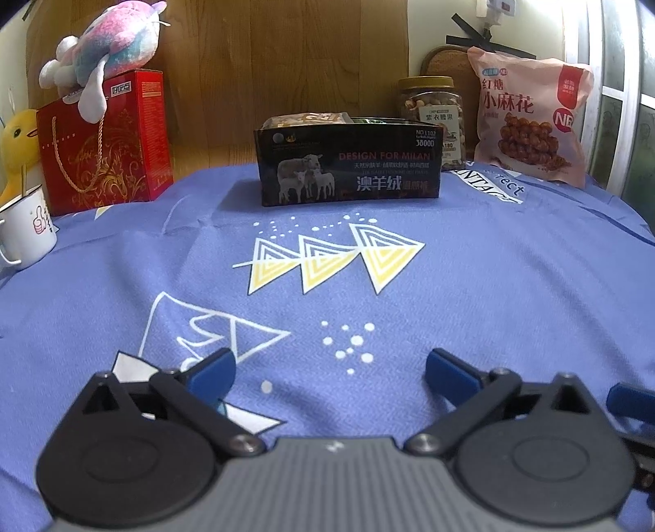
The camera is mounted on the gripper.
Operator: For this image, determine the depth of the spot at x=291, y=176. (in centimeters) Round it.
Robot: 30 cm
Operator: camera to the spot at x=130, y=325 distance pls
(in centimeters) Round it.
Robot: 16 cm
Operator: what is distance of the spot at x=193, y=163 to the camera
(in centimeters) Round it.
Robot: 46 cm
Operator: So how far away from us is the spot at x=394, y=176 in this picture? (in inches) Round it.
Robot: 12 in
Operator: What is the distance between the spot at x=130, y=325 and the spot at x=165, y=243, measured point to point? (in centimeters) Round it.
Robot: 11 cm
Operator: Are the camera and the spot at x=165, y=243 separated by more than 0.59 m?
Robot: no
